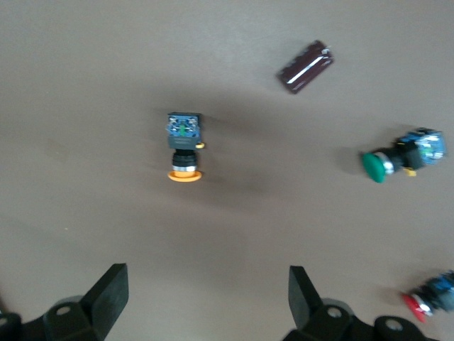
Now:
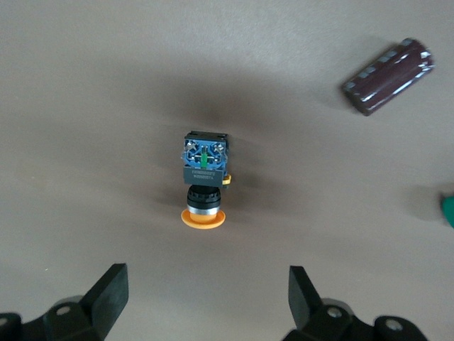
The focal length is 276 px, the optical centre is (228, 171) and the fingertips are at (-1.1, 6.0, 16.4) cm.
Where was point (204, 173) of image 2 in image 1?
[182, 139]
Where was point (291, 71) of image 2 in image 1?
[242, 65]
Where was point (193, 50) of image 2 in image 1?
[172, 53]
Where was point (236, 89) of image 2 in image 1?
[204, 80]
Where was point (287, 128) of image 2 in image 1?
[242, 107]
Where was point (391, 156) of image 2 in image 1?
[318, 125]
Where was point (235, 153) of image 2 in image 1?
[206, 128]
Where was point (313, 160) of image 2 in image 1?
[263, 130]
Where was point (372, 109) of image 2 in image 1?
[297, 89]
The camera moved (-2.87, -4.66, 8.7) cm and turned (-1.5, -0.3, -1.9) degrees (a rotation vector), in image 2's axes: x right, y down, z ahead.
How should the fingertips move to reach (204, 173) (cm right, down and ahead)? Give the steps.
In image 1: (182, 139)
Lens distortion: small
Corrected for the turn = (182, 139) rotated by (1.5, 0.3, 1.9) degrees = (185, 130)
Disparity in y = 130 − 173 = -43 px
Pixels from centre = 130 − 171 = -41 px
Depth = (focal length × move down − pixels from centre × move ahead) ÷ disparity = (276 × (-4.66) − (-41) × 8.7) ÷ (-43) = (-1286.16 − (-356.7)) ÷ (-43) = -929.46 ÷ (-43) = 21.6 cm
Right of the camera = (x − centre x) × depth ÷ focal length = (204 − 228) × 21.6 ÷ 276 = -1.9 cm
Down from the camera = (y − centre y) × depth ÷ focal length = (173 − 171) × 21.6 ÷ 276 = 0.2 cm
Offset = (right, down, depth) − fingertips = (-1.9, 0.2, 21.6) − (-1.1, 6.0, 16.4) = (-0.8, -5.8, 5.2) cm
If I closed now, would that point be between the fingertips? no
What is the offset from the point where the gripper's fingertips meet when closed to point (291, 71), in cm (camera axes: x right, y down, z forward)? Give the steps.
In image 1: (242, 65)
Lens distortion: small
Corrected for the turn = (242, 65) rotated by (1.5, 0.3, 1.9) degrees = (247, 57)
Disparity in x = 247 − 291 = -44 px
Pixels from centre = 247 − 228 = 19 px
Depth = (focal length × move right − pixels from centre × move ahead) ÷ disparity = (276 × (-2.87) − 19 × 8.7) ÷ (-44) = (-792.12 − 165.3) ÷ (-44) = -957.42 ÷ (-44) = 21.8 cm
Right of the camera = (x − centre x) × depth ÷ focal length = (291 − 228) × 21.8 ÷ 276 = 5.0 cm
Down from the camera = (y − centre y) × depth ÷ focal length = (71 − 171) × 21.8 ÷ 276 = -7.9 cm
Offset = (right, down, depth) − fingertips = (5.0, -7.9, 21.8) − (-1.1, 6.0, 16.4) = (6.1, -13.9, 5.4) cm
If I closed now, would that point be between the fingertips? no
